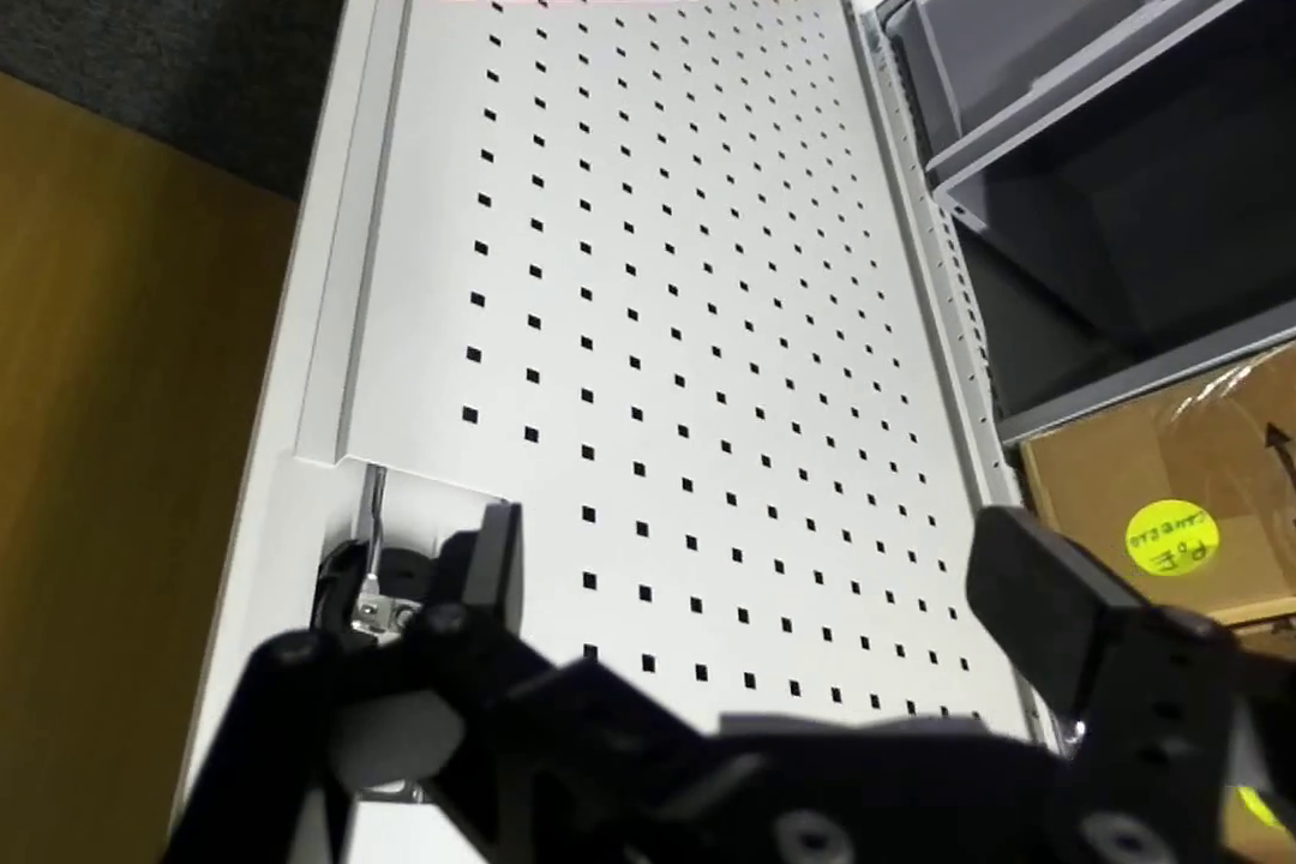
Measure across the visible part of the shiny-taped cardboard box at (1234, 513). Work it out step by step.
Physical span ~ 19.6 cm
Edges: (1186, 381), (1273, 621)
Span in pixels = sqrt((1273 - 1186)**2 + (621 - 381)**2) = 255 px
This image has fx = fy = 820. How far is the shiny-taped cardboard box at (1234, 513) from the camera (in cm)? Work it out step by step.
Depth = focal length * physical span / span in pixels = 820 * 19.6 / 255 = 63.0 cm
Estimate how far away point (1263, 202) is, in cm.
118.5
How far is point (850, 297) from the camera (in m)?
0.731
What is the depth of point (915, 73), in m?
1.028
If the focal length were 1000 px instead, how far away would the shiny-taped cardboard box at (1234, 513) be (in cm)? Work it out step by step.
Depth = focal length * physical span / span in pixels = 1000 * 19.6 / 255 = 76.9 cm
